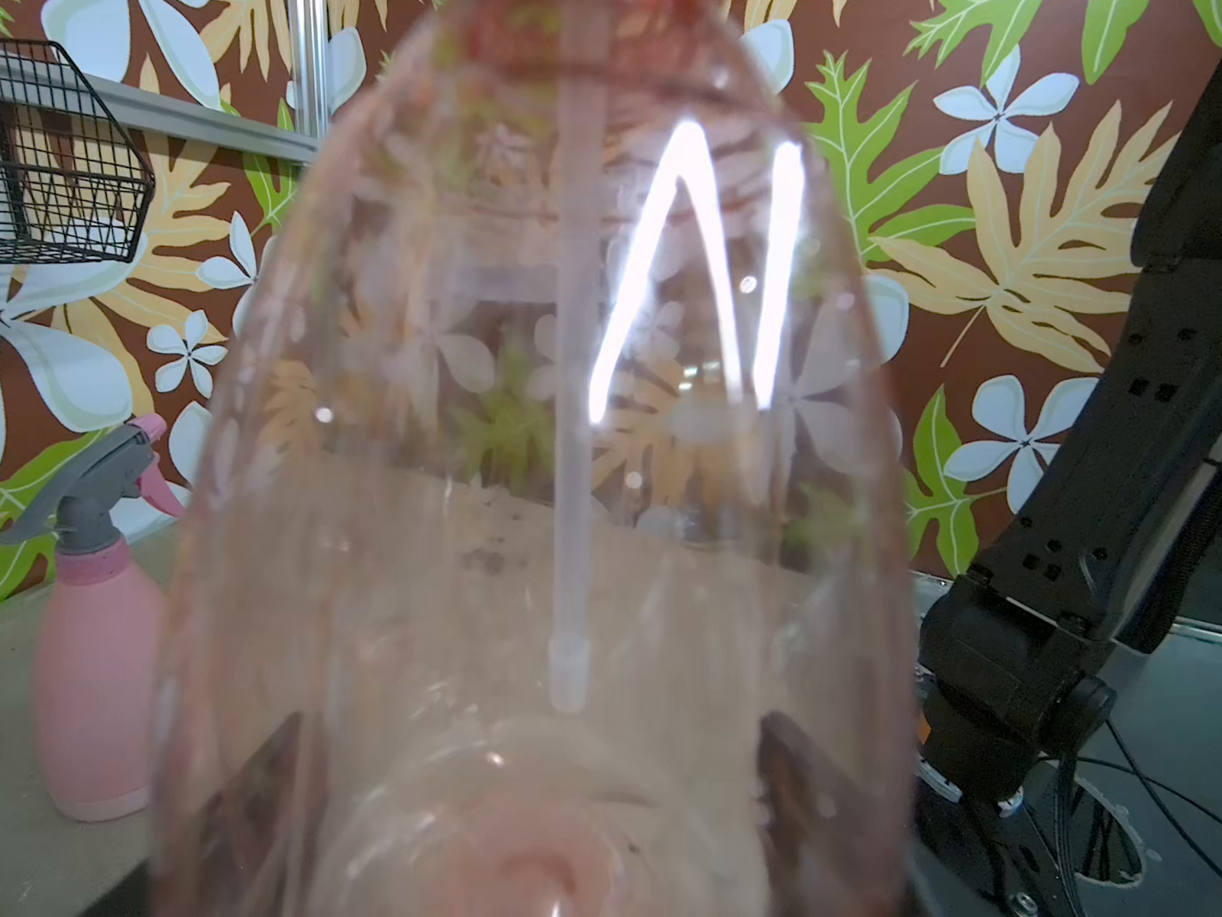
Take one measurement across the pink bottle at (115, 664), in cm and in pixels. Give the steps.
Physical size: about 19.7 cm
Opposite edges: (78, 455), (141, 807)
Size in pixels = sqrt((141 - 78)^2 + (807 - 455)^2) = 358 px
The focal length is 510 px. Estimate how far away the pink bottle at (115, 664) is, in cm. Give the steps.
Distance = focal length * physical size / size in pixels = 510 * 19.7 / 358 = 28.1 cm
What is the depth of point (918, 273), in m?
0.53
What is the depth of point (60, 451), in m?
0.49
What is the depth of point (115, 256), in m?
0.38
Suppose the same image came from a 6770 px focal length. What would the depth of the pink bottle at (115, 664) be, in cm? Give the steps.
Distance = focal length * physical size / size in pixels = 6770 * 19.7 / 358 = 372.5 cm
